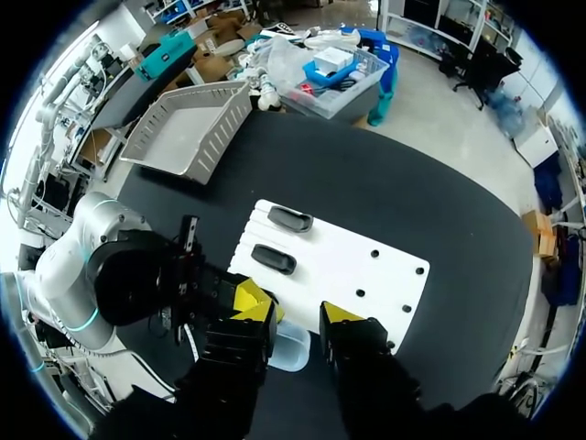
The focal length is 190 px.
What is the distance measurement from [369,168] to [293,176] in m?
0.13

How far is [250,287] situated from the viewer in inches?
5.36

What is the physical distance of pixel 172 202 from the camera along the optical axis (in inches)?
13.90

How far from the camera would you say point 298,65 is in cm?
58.8

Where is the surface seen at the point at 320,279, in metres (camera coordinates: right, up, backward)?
(0.034, -0.071, -0.272)

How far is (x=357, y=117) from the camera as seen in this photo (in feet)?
1.96

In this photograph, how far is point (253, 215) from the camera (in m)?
0.31

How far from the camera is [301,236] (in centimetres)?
28.9

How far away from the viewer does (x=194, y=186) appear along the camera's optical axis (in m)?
0.35

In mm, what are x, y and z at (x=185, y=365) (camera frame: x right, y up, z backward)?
(-227, -274, -271)

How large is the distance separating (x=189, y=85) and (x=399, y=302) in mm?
1826

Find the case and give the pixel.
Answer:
(290, 349)

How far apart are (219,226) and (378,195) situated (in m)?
0.28

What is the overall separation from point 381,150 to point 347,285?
246 millimetres

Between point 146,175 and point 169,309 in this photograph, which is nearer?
point 169,309

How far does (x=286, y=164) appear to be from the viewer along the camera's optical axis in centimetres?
33.0

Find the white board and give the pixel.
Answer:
(348,266)

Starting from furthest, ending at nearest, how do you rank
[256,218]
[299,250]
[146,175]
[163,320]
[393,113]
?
1. [393,113]
2. [146,175]
3. [256,218]
4. [299,250]
5. [163,320]

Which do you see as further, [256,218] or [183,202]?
[183,202]
